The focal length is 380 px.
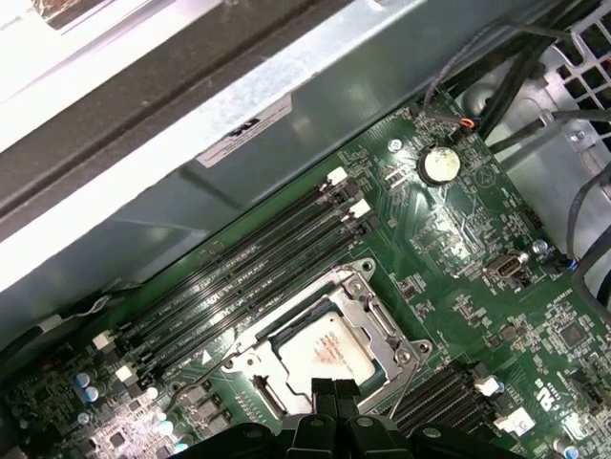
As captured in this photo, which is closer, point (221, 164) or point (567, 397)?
point (221, 164)

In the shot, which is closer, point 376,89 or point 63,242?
point 63,242

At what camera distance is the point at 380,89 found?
15.9 centimetres

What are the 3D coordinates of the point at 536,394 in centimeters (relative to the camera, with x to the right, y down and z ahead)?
(13.1, 9.1, 21.2)

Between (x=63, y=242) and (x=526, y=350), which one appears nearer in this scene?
(x=63, y=242)

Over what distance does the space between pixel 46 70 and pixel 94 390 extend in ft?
0.64

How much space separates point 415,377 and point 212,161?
0.17m

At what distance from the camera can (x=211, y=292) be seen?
0.21m

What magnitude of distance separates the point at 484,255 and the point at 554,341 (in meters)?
0.06

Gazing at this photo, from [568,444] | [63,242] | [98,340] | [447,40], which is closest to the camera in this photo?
[63,242]

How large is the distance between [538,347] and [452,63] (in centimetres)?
16.2

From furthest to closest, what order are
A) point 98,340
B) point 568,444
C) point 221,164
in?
point 568,444, point 98,340, point 221,164

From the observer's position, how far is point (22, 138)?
0.06m

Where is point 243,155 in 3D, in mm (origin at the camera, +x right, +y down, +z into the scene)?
(-20, -26, 122)

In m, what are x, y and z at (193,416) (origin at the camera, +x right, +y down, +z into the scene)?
(-0.062, 0.101, 0.208)

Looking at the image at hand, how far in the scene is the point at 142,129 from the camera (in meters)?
0.06

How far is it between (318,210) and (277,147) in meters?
0.07

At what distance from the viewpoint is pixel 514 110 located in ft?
0.77

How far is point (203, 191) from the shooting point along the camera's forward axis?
0.13 metres

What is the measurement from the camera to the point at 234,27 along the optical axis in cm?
6.2

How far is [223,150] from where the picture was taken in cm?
10.5

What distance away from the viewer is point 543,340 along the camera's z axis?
213mm

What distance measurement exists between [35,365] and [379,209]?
0.690 feet
